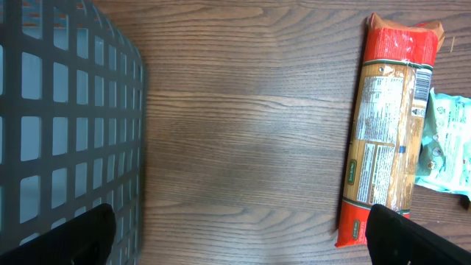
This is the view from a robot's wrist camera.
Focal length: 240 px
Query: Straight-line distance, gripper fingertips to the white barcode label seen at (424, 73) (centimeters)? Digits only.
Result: 31.8
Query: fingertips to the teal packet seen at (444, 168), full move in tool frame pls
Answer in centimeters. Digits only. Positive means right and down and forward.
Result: [25.7, 9.5, 17.2]
